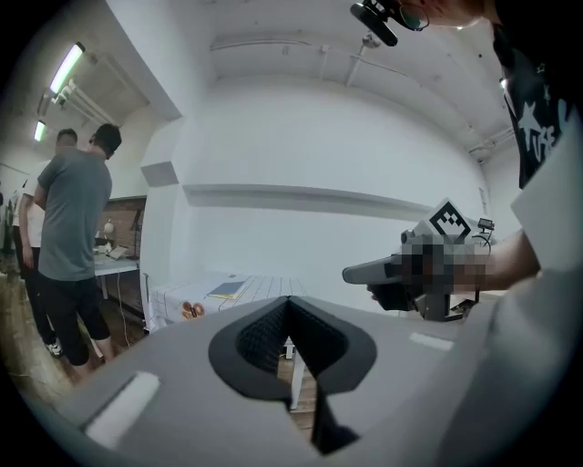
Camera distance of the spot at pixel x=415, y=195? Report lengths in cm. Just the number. 108
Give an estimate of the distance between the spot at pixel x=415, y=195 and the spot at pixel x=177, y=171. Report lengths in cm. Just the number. 220
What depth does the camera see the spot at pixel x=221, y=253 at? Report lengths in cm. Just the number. 109
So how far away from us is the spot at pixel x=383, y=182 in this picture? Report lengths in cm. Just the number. 106
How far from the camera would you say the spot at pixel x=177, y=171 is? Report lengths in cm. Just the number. 89
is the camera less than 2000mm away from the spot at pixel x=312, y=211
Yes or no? Yes
